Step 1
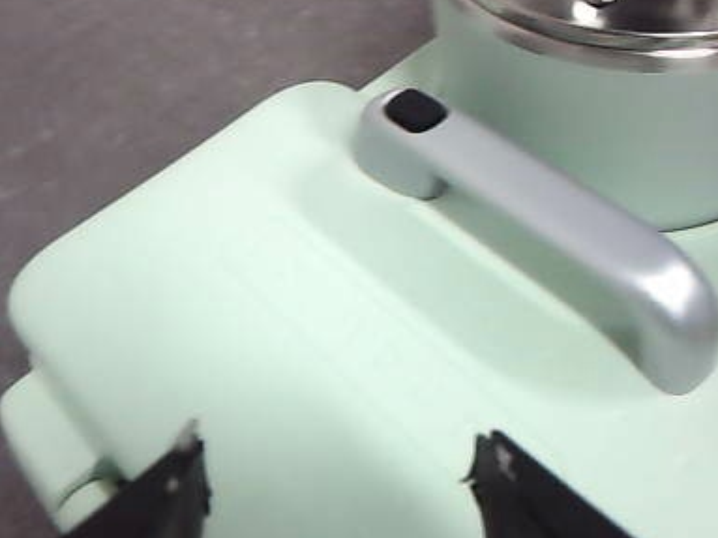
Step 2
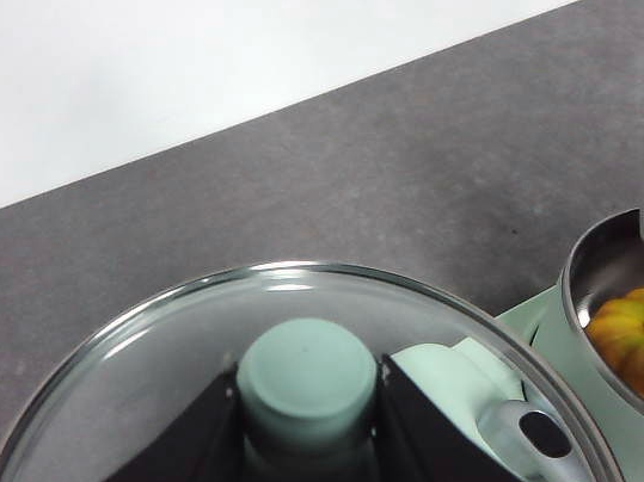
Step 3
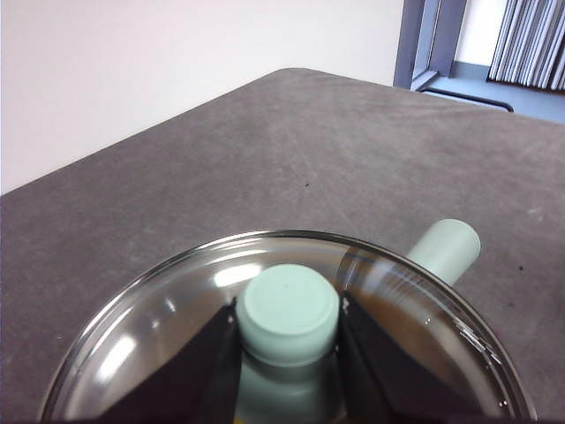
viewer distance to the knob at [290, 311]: 10.1 centimeters.
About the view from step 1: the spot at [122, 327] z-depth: 29.6 centimeters.
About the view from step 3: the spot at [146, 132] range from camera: 61.0 centimeters.
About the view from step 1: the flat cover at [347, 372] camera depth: 27.3 centimeters.
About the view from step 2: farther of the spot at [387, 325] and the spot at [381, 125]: The spot at [381, 125].
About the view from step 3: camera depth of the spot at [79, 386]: 13.9 centimeters.
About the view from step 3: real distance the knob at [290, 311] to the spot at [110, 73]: 54.6 centimeters.
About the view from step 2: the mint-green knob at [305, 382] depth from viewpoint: 10.5 centimeters.
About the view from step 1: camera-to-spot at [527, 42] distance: 28.2 centimeters.
